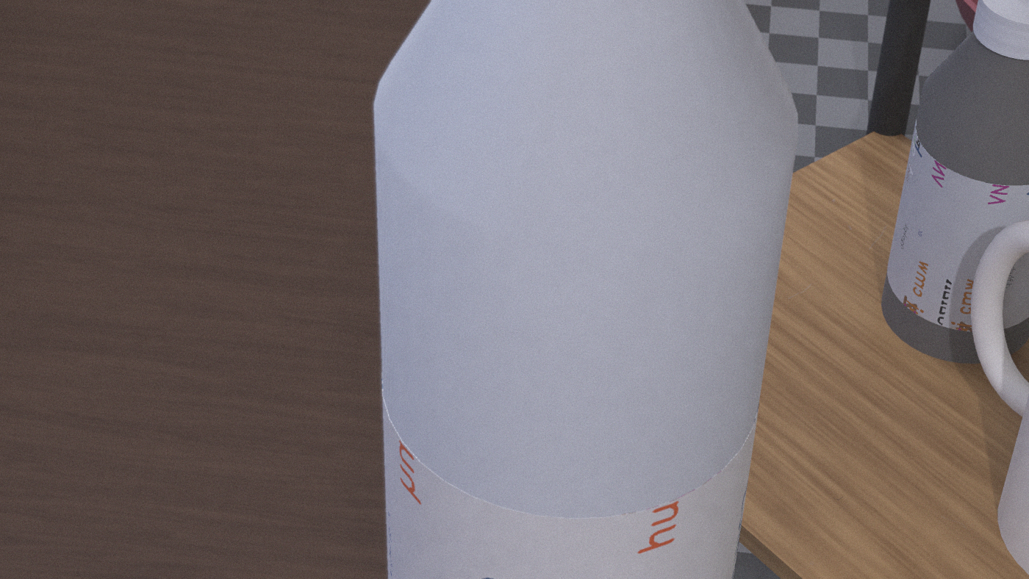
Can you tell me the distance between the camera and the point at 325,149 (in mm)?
2184

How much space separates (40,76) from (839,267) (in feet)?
5.601

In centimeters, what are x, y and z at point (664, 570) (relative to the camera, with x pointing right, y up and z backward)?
(3.4, -6.4, -44.8)

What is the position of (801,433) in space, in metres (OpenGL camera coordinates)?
(0.095, -0.048, -0.655)

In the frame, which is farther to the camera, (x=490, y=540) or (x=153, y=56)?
(x=153, y=56)

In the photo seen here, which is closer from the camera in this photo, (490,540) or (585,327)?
(585,327)

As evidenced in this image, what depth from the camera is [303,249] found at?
80.94 inches

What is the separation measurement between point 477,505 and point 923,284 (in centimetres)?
28.1

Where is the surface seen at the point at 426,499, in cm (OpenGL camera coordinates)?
(-2.0, -4.7, -44.6)

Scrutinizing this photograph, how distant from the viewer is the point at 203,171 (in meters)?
2.150

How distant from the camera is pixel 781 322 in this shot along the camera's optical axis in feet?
2.282

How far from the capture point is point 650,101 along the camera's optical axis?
372mm

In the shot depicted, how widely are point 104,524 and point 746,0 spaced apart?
1.073 meters

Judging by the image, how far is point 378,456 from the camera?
72.33 inches

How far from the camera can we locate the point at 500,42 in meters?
0.374

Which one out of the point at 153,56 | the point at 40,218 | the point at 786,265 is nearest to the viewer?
the point at 786,265

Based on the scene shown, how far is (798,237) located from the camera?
2.397 feet

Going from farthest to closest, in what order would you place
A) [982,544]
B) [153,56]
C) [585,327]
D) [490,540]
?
[153,56]
[982,544]
[490,540]
[585,327]

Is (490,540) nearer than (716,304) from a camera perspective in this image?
No

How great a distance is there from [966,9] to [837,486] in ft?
0.827

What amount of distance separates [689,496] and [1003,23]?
0.789 ft

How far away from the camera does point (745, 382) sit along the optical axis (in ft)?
1.407

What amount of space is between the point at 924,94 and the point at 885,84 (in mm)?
124
